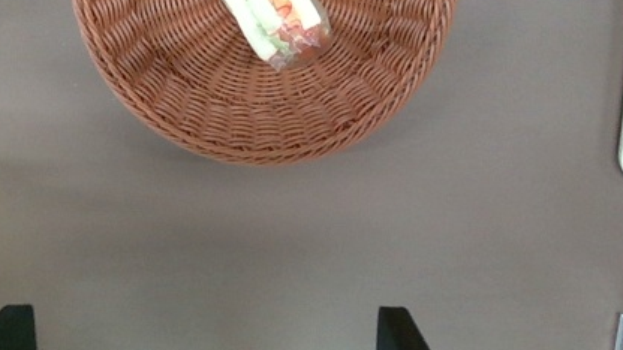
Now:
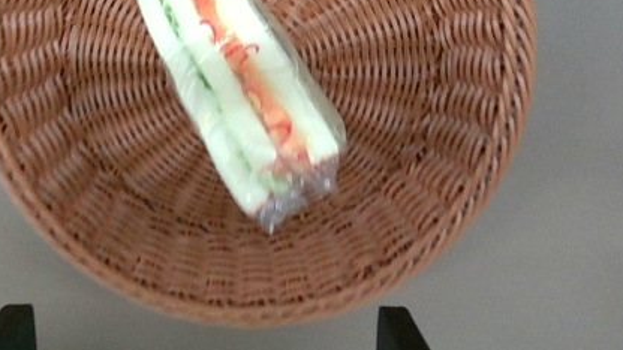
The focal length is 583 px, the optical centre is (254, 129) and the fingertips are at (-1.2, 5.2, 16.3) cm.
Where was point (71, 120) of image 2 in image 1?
[136, 19]
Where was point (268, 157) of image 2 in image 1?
[277, 26]
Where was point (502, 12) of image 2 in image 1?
out of view
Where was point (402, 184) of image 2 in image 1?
[371, 68]
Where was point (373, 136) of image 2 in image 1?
[351, 33]
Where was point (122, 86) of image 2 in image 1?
out of view
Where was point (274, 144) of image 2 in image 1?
[281, 18]
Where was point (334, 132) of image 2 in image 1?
[319, 12]
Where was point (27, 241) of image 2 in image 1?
[101, 112]
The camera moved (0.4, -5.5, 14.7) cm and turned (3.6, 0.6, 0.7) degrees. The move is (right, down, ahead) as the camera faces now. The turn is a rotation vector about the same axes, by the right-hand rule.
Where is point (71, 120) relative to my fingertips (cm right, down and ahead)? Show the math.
In image 1: (136, 19)
Lens distortion: small
Corrected for the turn = (136, 19) rotated by (-3.6, -0.6, -0.7) degrees = (130, 58)
Parallax in y = 58 - 120 = -62 px
Pixels from centre = 58 - 129 = -71 px
Depth = (focal length * move down - pixels from centre * move ahead) / parallax = (583 * (-5.5) - (-71) * 14.7) / (-62) = (-3206.5 - (-1043.7)) / (-62) = -2162.8 / (-62) = 34.9 cm
Right of the camera = (x - centre x) * depth / focal length = (71 - 254) * 34.9 / 583 = -11.0 cm
Down from the camera = (y - centre y) * depth / focal length = (120 - 129) * 34.9 / 583 = -0.5 cm
Offset = (right, down, depth) - fingertips = (-11.0, -0.5, 34.9) - (-1.2, 5.2, 16.3) = (-9.8, -5.7, 18.6) cm
Between the fingers? no
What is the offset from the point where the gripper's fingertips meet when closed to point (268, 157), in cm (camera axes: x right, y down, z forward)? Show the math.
In image 1: (277, 26)
Lens distortion: small
Corrected for the turn = (277, 26) rotated by (-3.6, -0.6, -0.7) degrees = (270, 63)
Parallax in y = 63 - 157 = -94 px
Pixels from centre = 63 - 129 = -66 px
Depth = (focal length * move down - pixels from centre * move ahead) / parallax = (583 * (-5.5) - (-66) * 14.7) / (-94) = (-3206.5 - (-970.2)) / (-94) = -2236.3 / (-94) = 23.8 cm
Right of the camera = (x - centre x) * depth / focal length = (268 - 254) * 23.8 / 583 = 0.6 cm
Down from the camera = (y - centre y) * depth / focal length = (157 - 129) * 23.8 / 583 = 1.1 cm
Offset = (right, down, depth) - fingertips = (0.6, 1.1, 23.8) - (-1.2, 5.2, 16.3) = (1.8, -4.1, 7.5) cm
Between the fingers? no
